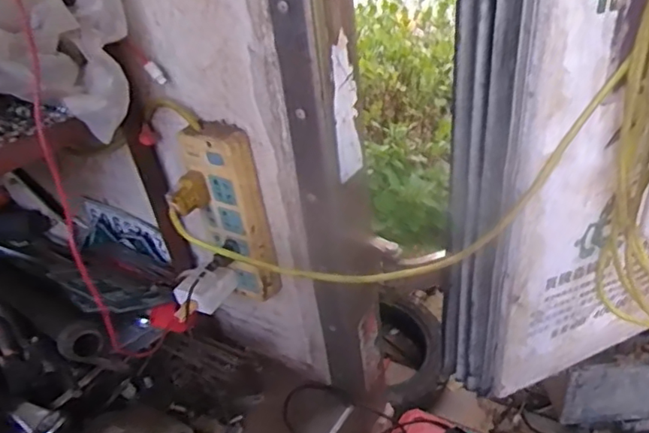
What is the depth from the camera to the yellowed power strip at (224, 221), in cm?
68.5
